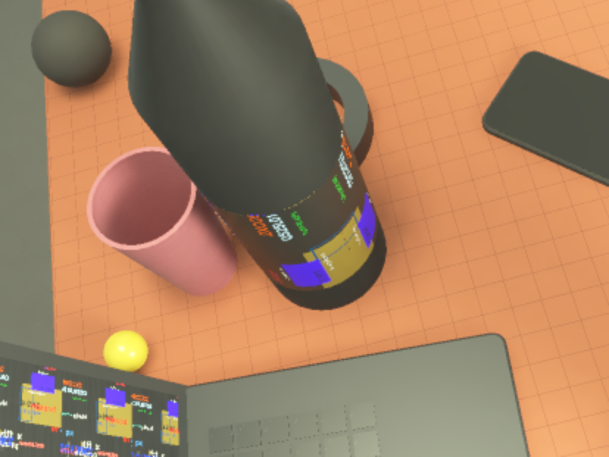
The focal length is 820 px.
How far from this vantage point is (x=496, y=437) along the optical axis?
1.622 ft

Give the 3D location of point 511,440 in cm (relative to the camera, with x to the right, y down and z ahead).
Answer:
(12.7, 13.0, 49.1)

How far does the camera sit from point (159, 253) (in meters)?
0.508

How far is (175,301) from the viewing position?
60.2 cm

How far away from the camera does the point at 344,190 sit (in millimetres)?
460

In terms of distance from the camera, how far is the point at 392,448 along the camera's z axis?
507 mm

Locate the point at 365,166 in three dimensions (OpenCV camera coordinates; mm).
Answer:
(46, -46, 611)

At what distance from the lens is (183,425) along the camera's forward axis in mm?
544

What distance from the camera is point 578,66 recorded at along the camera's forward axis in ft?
1.975

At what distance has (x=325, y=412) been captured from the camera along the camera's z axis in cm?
52.7

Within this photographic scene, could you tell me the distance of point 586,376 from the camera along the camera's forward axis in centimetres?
50.7

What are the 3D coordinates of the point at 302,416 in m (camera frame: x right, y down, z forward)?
(-0.001, 0.122, 0.529)
